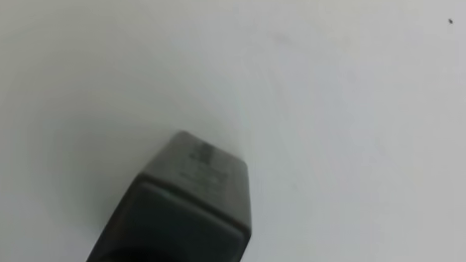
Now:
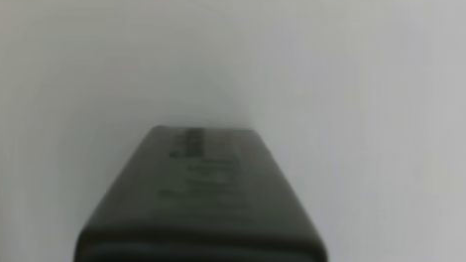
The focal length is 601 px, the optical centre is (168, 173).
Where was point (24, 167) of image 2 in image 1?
[5, 182]
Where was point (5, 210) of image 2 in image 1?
out of view
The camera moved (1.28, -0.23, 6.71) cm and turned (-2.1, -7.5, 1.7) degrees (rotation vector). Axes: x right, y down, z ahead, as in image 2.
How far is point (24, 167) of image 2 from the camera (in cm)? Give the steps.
Same point in image 1: (5, 182)
Lens distortion: small
Corrected for the turn = (5, 182) rotated by (2.1, 7.5, -1.7) degrees = (87, 164)
Parallax in x = 87 − 24 = 63 px
Pixels from centre = 87 − 168 = -81 px
Depth = (focal length × move right − pixels from centre × move ahead) ÷ parallax = (601 × 1.28 − (-81) × 6.71) ÷ 63 = (769.28 − (-543.51)) ÷ 63 = 1312.79 ÷ 63 = 20.8 cm
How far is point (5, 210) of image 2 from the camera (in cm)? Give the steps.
Same point in image 1: out of view, so can't triangulate
Depth by eye ≈ 20.8 cm
